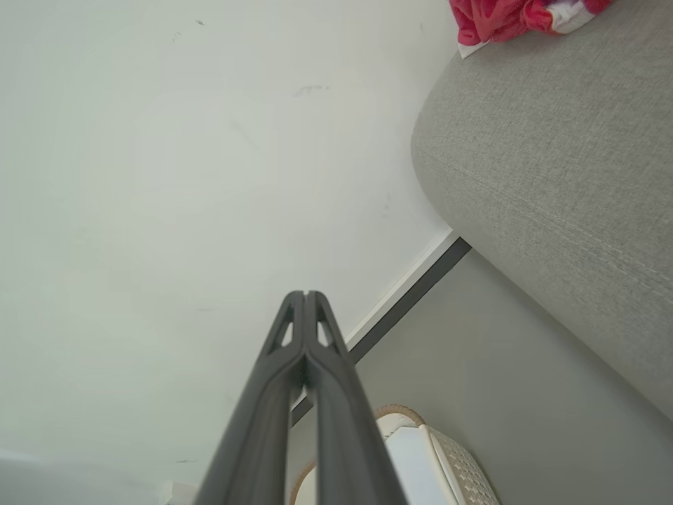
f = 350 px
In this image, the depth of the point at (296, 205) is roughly 59.7cm.
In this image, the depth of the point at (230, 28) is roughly 46.0cm.
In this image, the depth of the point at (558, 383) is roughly 47.3cm.
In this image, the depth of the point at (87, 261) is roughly 55.3cm.
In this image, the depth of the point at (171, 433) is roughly 79.5cm.
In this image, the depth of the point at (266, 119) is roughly 52.3cm.
